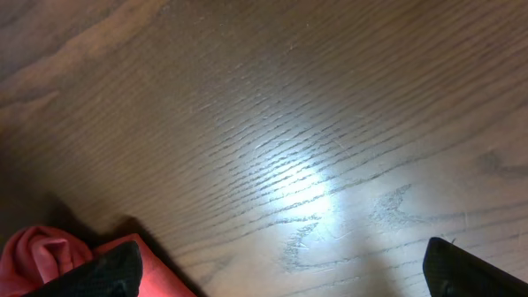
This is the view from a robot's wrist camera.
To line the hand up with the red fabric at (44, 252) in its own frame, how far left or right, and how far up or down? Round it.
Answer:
Left 8 inches and down 4 inches
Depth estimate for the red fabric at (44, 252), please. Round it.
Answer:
9 inches
